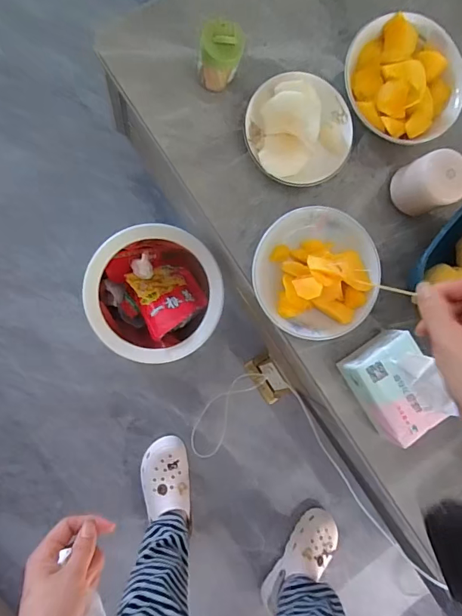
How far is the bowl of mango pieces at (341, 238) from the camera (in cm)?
59.3
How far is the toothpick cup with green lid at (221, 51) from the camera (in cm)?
54.9
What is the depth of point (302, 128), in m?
0.564
